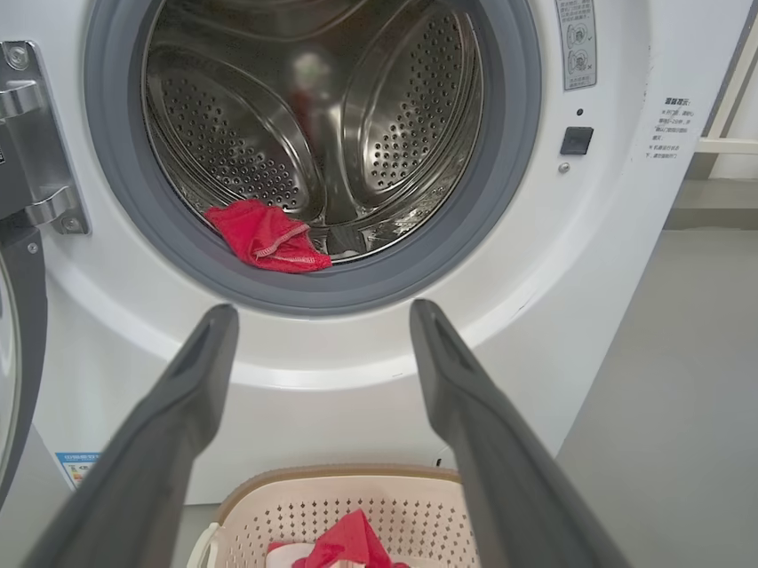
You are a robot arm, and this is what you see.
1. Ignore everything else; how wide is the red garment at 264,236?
2.7 inches.
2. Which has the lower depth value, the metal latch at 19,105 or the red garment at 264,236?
The metal latch.
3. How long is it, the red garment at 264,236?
5.4 inches.
